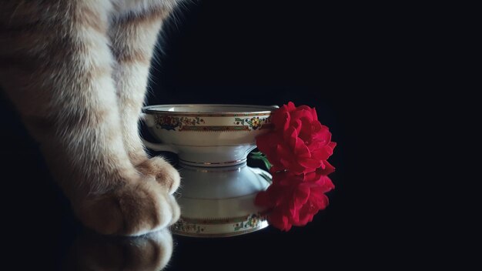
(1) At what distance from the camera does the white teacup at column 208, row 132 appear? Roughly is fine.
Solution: It's roughly 50 centimeters from the lens.
